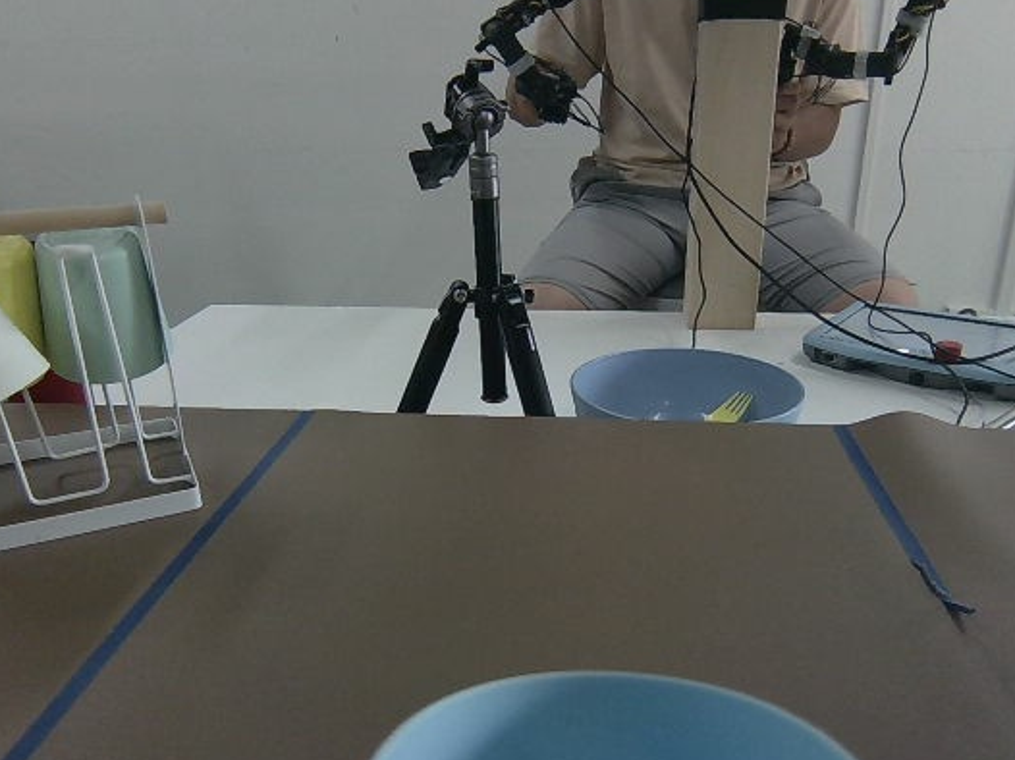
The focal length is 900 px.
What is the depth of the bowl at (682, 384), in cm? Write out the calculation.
Real span: about 19.6 cm
Edge pixels: (572, 383), (801, 386)
Span in pixels = sqrt((801 - 572)^2 + (386 - 383)^2) = 229 px
Distance from the camera = focal length * real span / span in pixels = 900 * 19.6 / 229 = 77.0 cm
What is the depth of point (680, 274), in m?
1.574
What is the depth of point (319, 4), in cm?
231.0
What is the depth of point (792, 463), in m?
0.599
